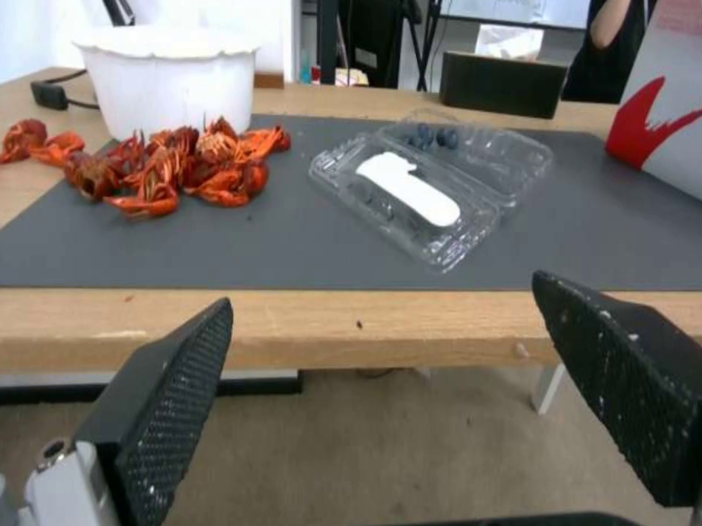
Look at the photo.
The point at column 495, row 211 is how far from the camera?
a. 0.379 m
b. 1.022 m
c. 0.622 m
a.
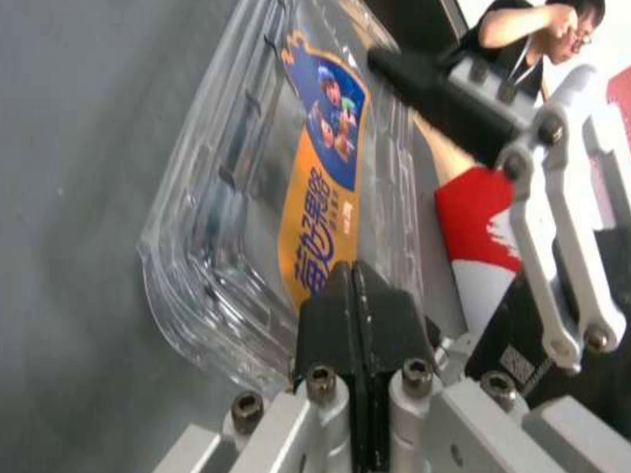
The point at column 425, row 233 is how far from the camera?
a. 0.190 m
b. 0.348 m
b.
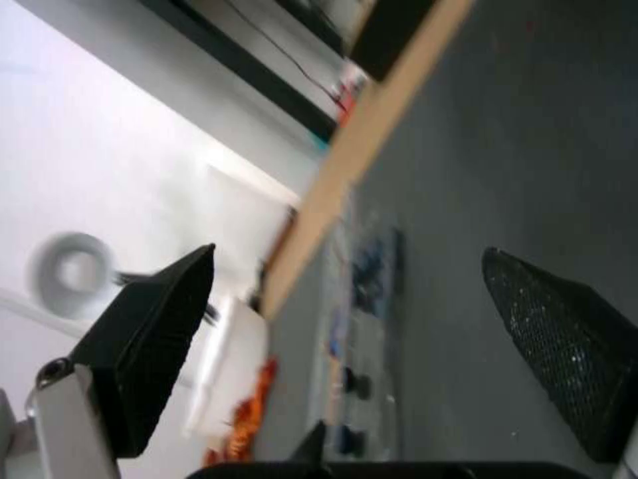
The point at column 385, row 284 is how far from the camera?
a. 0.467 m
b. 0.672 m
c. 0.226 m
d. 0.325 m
d.
